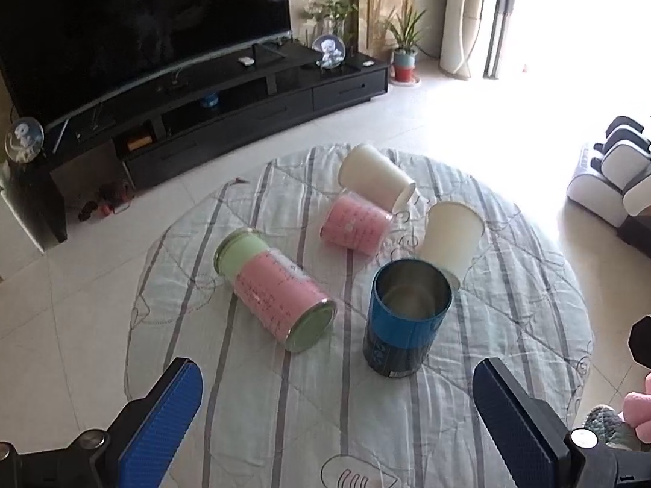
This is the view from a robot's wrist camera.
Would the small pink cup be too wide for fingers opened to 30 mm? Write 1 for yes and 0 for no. 1
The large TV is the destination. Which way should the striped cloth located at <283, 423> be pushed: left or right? left
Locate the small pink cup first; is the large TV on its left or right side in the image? left
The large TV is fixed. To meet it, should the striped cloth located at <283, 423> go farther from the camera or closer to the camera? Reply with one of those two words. farther
